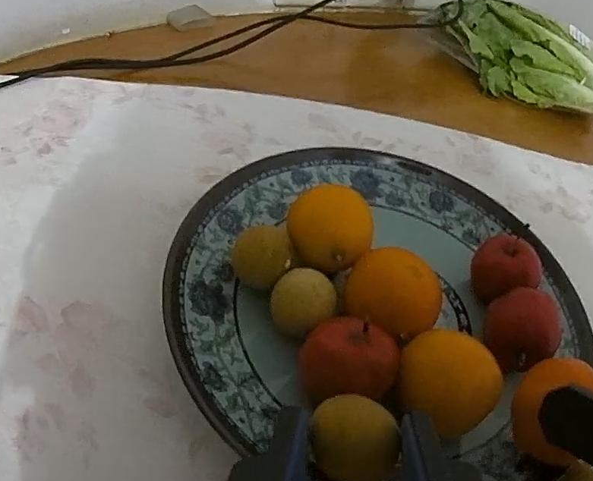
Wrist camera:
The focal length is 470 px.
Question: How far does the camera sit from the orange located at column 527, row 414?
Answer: 12.4 cm.

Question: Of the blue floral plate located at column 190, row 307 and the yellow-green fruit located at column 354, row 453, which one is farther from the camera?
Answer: The blue floral plate.

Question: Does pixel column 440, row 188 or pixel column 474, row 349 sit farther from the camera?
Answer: Pixel column 440, row 188.

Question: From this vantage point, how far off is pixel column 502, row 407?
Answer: 15.4 cm.

